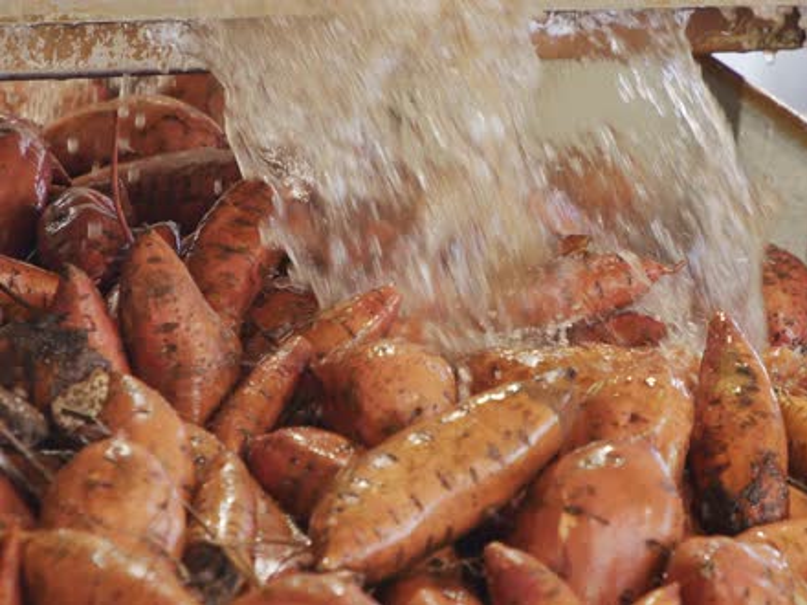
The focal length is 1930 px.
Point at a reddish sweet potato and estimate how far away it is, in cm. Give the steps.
Location: (439, 477)
Edges: (318, 554), (569, 393)
Size in pixels = sqrt((569 - 318)^2 + (554 - 393)^2) = 298 px
Real size ≈ 18.5 cm
Distance = focal length * real size / size in pixels = 1930 * 18.5 / 298 = 119.8 cm
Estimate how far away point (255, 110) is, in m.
1.582
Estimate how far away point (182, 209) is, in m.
1.656
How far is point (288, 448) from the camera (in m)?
1.270
